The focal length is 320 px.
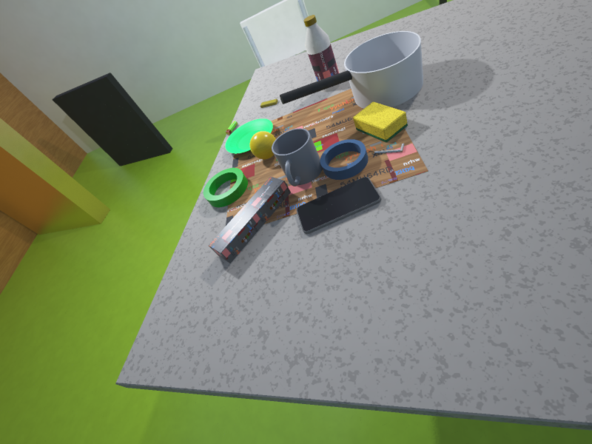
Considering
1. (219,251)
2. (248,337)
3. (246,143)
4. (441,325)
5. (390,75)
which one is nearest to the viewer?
(441,325)

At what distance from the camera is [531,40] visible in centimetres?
69.8

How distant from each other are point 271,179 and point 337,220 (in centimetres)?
18.2

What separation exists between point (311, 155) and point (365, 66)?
0.348 m

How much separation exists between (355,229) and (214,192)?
390 millimetres

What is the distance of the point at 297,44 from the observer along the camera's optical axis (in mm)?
2147

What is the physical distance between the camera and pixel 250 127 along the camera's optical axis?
90.7cm

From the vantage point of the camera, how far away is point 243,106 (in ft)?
3.425

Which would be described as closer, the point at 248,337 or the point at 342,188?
the point at 248,337

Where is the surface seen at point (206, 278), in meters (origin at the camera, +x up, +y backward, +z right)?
(-0.109, -0.614, -0.172)

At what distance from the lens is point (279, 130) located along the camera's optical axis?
2.816 ft

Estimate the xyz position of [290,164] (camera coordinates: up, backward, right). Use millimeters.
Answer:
(113, -626, -11)

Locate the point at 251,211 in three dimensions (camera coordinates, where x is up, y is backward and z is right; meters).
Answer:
(0.021, -0.630, -0.087)

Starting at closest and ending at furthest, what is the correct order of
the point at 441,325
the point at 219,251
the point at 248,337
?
the point at 441,325, the point at 248,337, the point at 219,251

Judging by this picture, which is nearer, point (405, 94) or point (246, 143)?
point (405, 94)

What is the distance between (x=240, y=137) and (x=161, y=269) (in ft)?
5.069

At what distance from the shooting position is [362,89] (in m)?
0.725

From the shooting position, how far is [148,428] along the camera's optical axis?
1.465 m

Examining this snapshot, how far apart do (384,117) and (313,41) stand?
0.999 feet

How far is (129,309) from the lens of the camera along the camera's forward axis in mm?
2011

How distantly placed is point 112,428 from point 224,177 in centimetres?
150.9

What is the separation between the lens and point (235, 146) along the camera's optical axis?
87.6 cm
